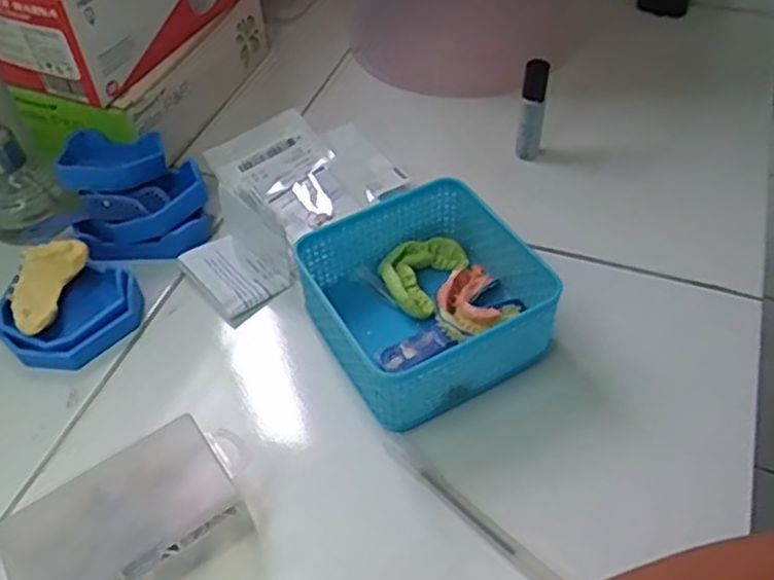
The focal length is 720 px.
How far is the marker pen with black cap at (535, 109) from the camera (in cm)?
57.4
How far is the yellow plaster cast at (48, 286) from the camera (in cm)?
48.6
